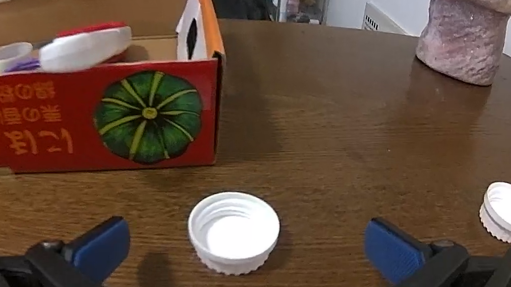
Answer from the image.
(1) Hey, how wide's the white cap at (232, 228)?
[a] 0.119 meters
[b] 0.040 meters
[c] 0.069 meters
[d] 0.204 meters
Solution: [b]
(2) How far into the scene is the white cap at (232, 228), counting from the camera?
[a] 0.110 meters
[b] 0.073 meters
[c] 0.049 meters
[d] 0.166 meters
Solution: [d]
